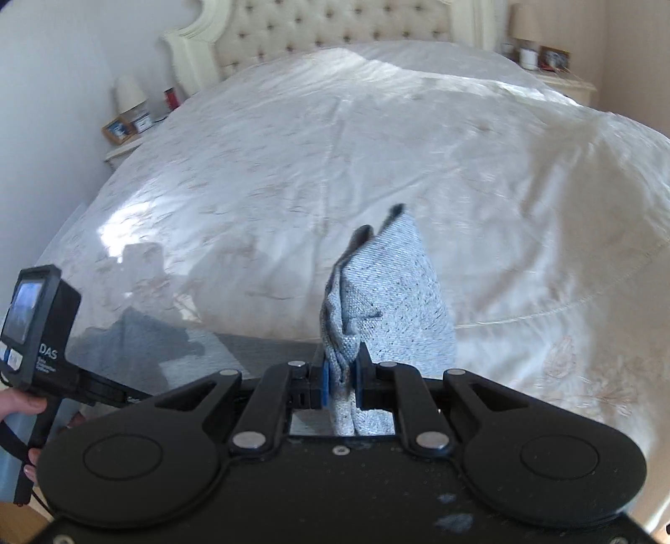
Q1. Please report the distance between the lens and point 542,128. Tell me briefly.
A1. 58.7 cm or so.

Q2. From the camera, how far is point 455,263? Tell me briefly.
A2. 41.4 cm.

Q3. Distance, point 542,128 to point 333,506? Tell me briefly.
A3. My estimate is 82.9 cm.

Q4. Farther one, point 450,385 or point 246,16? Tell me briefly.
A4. point 246,16

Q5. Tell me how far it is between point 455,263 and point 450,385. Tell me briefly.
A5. Roughly 35.8 cm in a straight line.

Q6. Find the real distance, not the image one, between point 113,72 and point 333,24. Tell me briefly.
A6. Best guess: 153.6 cm.

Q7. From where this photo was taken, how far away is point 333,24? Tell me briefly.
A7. Somewhere near 131.8 cm.

